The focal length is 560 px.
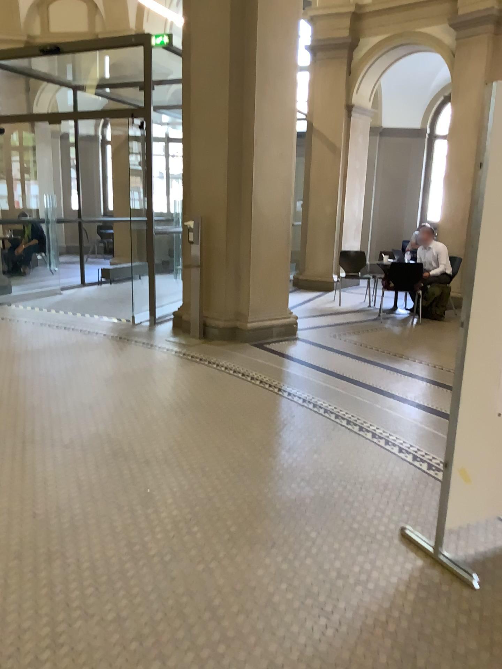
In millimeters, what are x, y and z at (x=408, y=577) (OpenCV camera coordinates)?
(642, 1010, 2289)

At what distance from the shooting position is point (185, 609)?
208cm

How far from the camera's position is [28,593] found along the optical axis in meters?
2.14

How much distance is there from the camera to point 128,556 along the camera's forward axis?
237 centimetres

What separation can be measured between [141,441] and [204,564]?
131cm

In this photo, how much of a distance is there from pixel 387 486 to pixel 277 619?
121 cm

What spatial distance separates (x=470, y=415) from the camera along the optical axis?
7.55 ft

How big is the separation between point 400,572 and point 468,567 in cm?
32

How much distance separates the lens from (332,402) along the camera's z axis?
433cm

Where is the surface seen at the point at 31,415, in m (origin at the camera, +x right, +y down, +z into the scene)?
(-1.54, 0.58, 3.88)

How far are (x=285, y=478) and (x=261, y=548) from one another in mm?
678

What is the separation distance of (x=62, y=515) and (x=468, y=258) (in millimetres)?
2169

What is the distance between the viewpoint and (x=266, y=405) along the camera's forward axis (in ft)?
13.9

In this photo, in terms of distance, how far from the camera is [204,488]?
296cm

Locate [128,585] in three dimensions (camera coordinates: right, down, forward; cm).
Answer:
(-49, 100, 219)

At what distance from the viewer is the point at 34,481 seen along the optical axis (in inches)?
118

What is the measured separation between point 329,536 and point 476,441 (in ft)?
2.58

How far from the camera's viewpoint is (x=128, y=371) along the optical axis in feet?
16.1
